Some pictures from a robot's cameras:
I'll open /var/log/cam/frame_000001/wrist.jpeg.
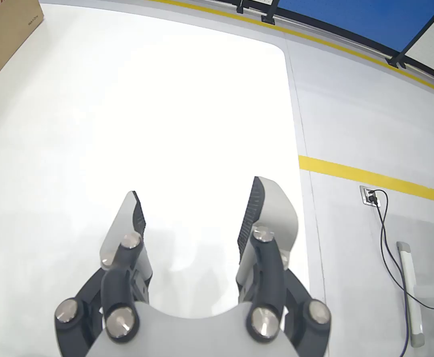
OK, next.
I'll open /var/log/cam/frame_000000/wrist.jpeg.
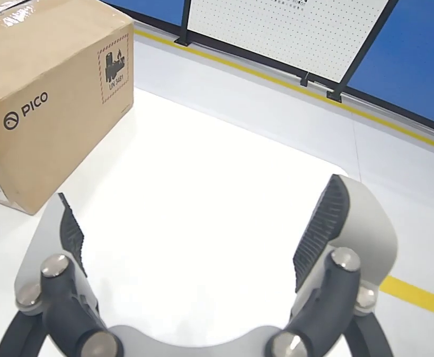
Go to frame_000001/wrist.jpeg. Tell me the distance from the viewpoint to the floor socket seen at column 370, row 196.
1.077 m
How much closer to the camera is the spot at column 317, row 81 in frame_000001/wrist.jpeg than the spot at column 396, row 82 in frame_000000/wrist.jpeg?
0.442 m
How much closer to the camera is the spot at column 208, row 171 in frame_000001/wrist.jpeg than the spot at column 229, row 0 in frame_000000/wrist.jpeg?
1.744 m
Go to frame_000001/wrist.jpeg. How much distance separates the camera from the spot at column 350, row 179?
1.122 m
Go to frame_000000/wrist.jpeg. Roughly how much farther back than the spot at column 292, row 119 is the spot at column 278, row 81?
0.316 m
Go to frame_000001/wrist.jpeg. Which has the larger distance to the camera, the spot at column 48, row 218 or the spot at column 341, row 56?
the spot at column 341, row 56
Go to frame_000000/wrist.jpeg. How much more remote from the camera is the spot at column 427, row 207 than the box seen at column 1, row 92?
1.353 m
